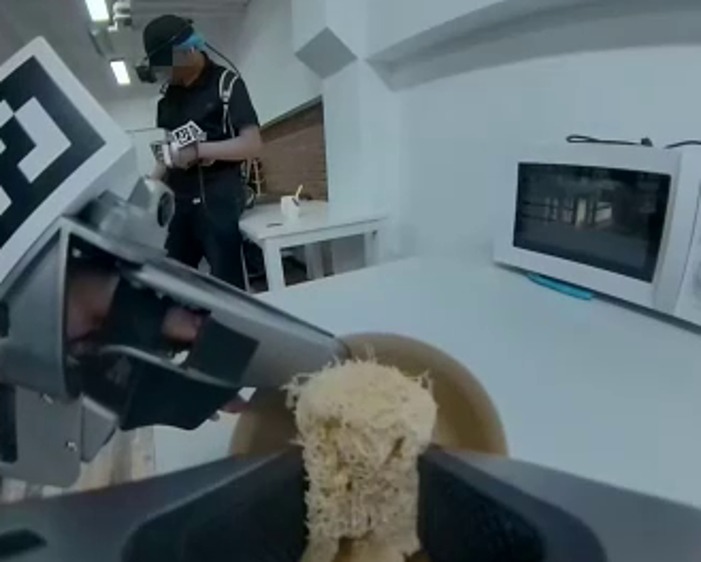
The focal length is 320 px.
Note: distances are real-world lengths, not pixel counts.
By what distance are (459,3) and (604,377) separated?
119.1 centimetres

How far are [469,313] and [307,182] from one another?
223.8 centimetres

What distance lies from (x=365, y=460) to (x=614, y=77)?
3.632ft

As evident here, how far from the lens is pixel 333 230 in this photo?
4.113 ft

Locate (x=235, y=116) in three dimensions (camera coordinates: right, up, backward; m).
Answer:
(-0.474, 0.679, -1.207)

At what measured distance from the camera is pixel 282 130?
2.67 metres

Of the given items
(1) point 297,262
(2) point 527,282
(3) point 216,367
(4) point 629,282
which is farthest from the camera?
(1) point 297,262

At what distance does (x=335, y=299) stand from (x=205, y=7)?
13.011ft

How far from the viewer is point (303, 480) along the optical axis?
0.10m

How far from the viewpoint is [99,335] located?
3.91 inches

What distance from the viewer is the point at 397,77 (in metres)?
1.41

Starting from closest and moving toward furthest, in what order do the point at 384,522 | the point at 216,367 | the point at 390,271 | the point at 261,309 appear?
the point at 384,522
the point at 216,367
the point at 261,309
the point at 390,271

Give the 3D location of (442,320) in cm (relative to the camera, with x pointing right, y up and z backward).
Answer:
(13.1, -5.6, -44.8)

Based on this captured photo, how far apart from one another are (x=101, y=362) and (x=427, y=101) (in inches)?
59.13

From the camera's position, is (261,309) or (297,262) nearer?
(261,309)

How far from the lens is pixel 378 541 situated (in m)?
0.09

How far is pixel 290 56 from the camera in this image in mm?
2097

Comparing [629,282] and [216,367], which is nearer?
[216,367]

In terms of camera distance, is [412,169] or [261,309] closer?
[261,309]

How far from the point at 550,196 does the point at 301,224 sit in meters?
0.93

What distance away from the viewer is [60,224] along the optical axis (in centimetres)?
7.4

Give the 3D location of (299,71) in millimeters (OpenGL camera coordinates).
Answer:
(-366, 1484, -2040)

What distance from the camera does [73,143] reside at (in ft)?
0.25
